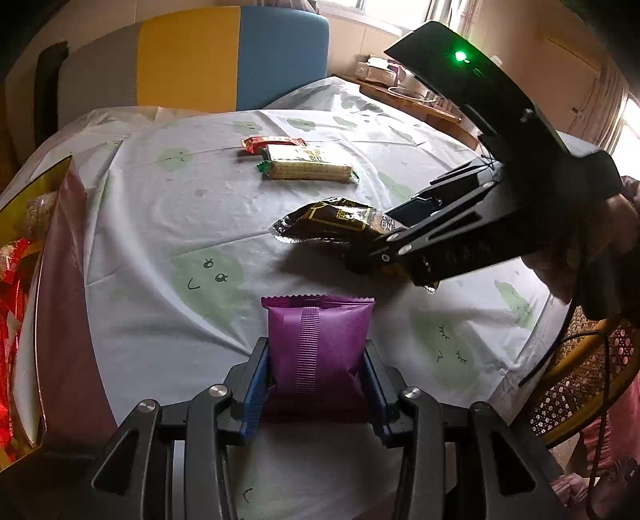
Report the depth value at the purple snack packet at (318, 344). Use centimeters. 9.8
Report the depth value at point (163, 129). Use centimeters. 28.7
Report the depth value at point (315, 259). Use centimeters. 17.1
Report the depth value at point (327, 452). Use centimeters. 9.6
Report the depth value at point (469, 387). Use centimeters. 12.7
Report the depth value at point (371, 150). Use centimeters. 33.3
